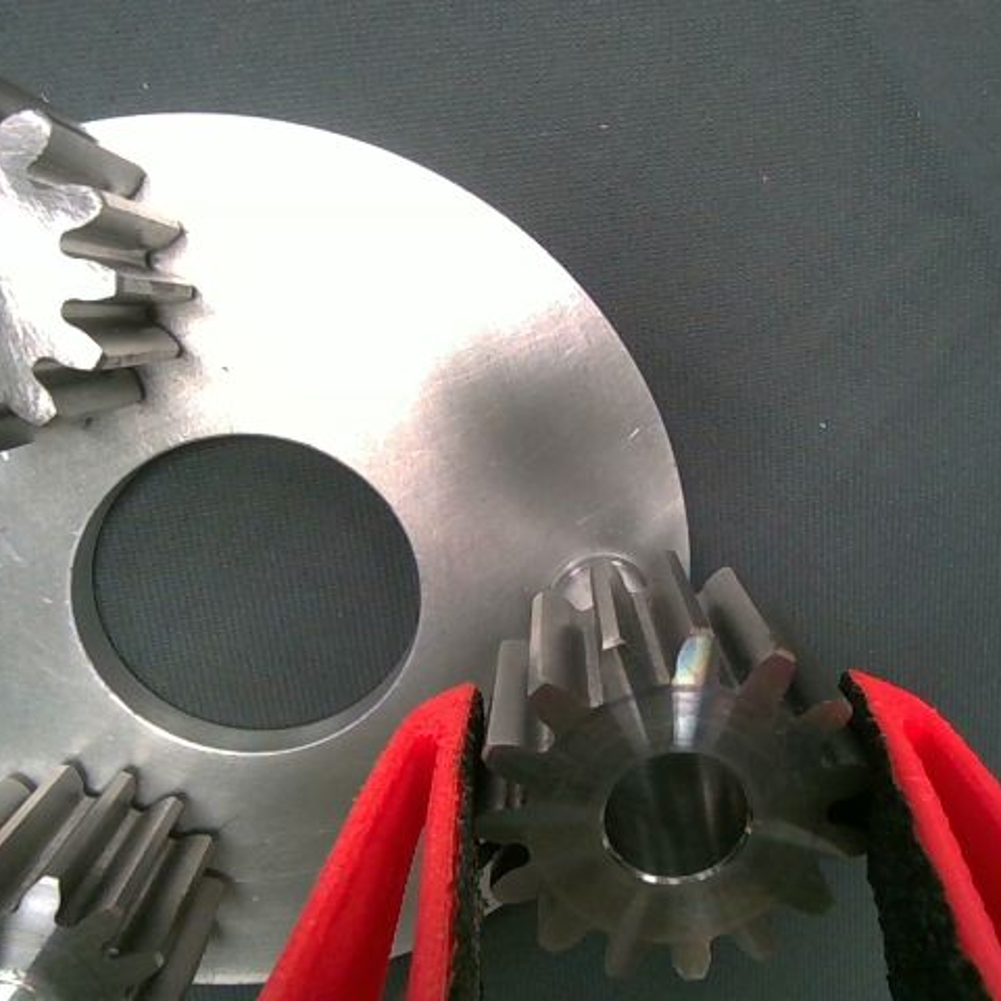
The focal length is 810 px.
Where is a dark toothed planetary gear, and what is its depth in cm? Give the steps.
Pixel: (672, 762)
Edge pixels: (484, 756), (865, 780)
Size in the image = sqrt((865 - 484)^2 + (780 - 756)^2) = 382 px
True size: about 4.0 cm
Distance from the camera = focal length * true size / size in the image = 810 * 4.0 / 382 = 8.5 cm
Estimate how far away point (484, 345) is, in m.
0.12
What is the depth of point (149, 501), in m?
0.12
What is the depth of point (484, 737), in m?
0.09
